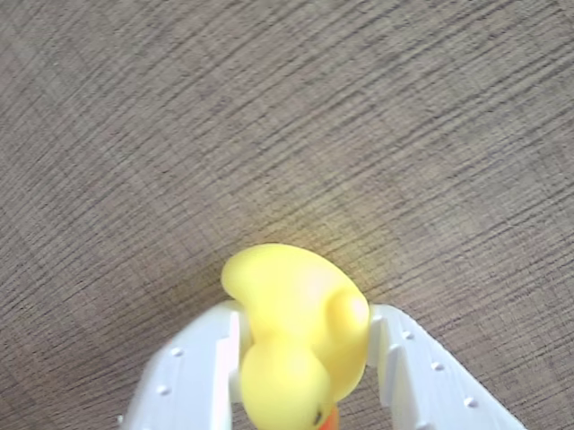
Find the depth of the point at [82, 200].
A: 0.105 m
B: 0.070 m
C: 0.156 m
A
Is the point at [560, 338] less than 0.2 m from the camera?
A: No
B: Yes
B
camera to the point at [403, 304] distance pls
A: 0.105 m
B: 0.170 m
A
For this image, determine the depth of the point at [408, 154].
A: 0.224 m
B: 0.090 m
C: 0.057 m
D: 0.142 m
B
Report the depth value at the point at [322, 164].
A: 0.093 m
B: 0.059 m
A
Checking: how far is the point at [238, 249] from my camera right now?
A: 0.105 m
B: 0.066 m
A
